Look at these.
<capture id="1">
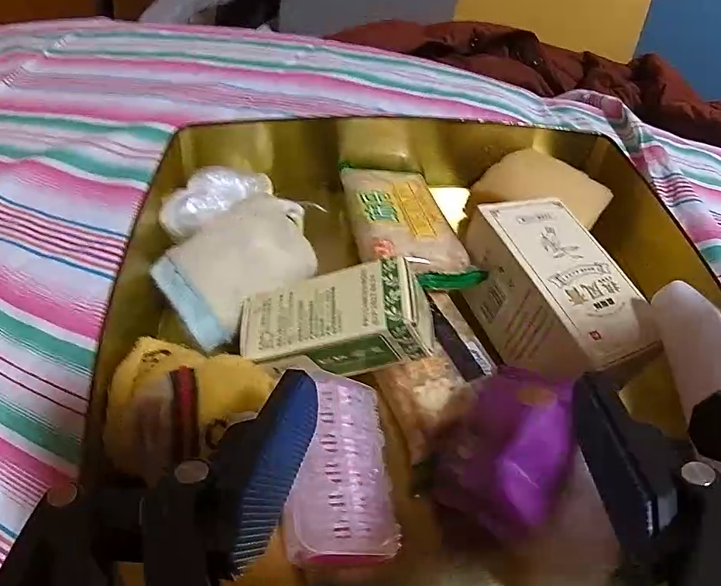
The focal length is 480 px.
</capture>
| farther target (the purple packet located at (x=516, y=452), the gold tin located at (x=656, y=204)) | the gold tin |
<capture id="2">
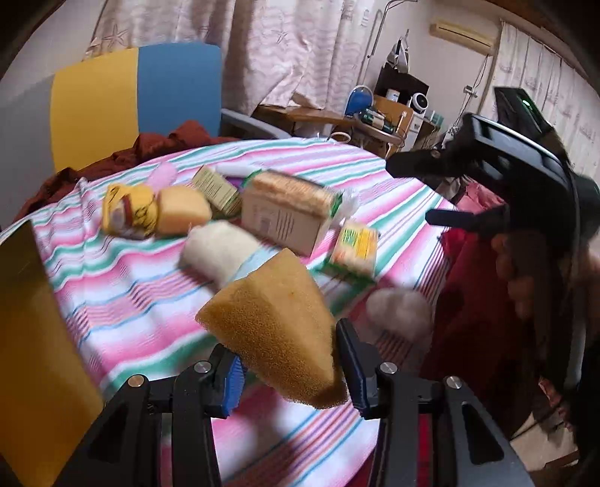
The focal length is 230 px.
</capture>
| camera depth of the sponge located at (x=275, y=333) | 8.5 centimeters |
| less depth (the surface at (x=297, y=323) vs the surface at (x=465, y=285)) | the surface at (x=297, y=323) |
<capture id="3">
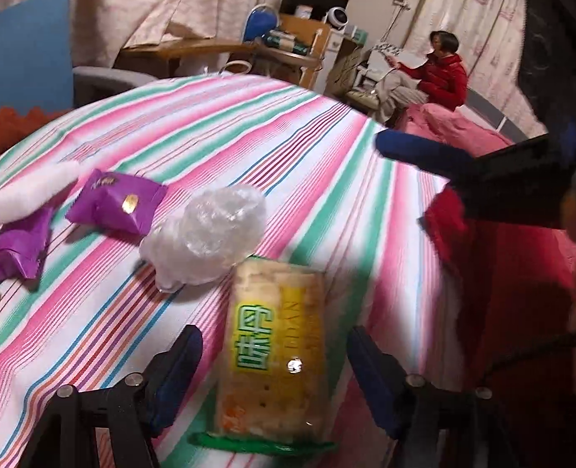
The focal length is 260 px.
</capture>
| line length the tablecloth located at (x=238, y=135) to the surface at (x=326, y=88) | 212.7 centimeters |
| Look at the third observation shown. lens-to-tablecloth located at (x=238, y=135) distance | 27.0 centimeters |
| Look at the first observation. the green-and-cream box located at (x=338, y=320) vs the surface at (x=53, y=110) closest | the green-and-cream box located at (x=338, y=320) |
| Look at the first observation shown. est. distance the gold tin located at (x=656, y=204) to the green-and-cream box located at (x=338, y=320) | 19.2 centimeters |
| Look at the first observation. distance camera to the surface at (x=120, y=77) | 37.9 centimeters |
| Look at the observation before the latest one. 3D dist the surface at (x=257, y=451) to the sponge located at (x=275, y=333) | 9.9 centimeters |
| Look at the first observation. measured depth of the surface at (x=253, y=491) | 8.2 centimeters |
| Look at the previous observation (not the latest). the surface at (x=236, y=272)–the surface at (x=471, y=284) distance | 21.0 centimeters |
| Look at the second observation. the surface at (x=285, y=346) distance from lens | 8.6 centimeters |
